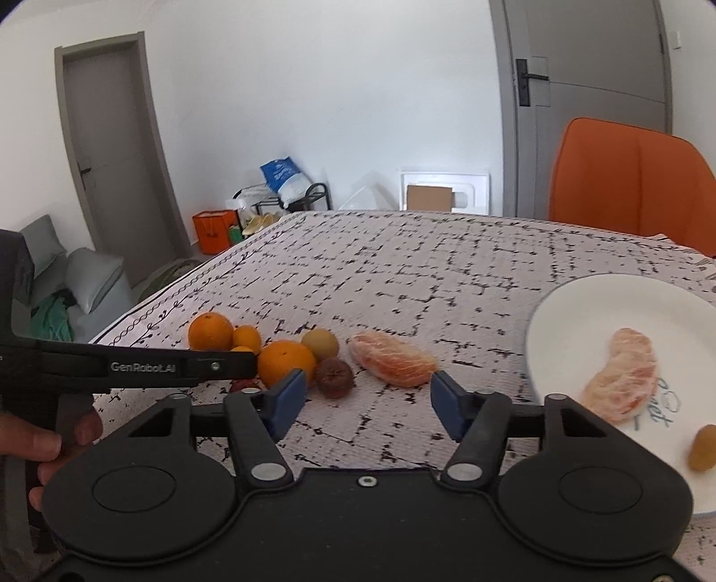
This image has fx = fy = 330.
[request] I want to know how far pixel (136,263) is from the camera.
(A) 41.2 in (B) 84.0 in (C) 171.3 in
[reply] B
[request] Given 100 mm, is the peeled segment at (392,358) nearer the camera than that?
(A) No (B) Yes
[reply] A
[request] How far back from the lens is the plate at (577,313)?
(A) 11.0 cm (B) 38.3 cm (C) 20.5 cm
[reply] C
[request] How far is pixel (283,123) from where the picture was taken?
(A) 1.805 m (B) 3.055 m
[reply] A
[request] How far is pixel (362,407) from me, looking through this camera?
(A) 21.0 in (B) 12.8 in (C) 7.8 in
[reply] C
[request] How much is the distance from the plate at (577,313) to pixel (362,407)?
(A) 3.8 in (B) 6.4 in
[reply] B
